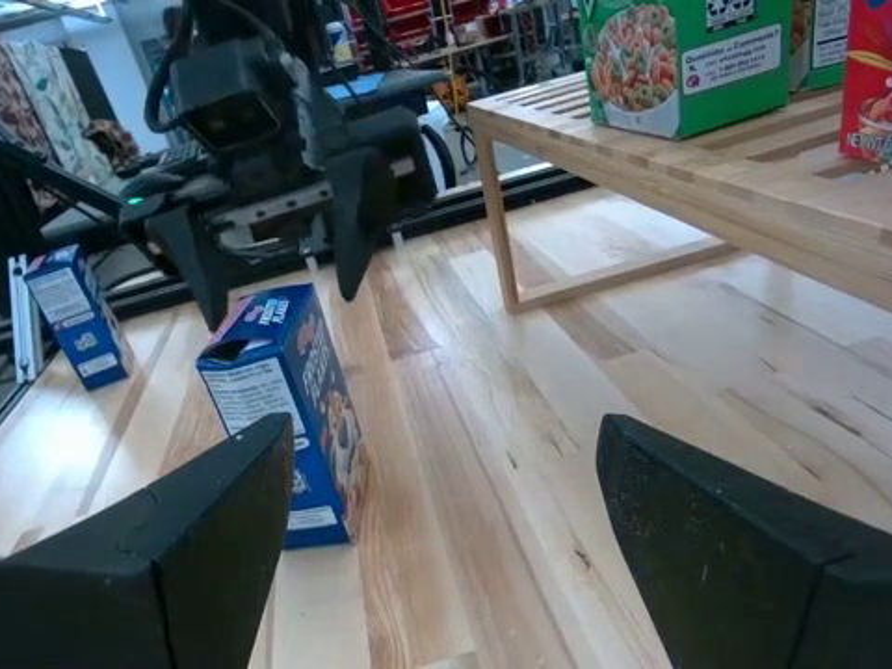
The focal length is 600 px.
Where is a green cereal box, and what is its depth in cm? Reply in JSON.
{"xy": [686, 64], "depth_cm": 20.4}
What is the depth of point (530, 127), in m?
0.313
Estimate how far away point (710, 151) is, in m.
0.197
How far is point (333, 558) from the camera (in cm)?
31.9
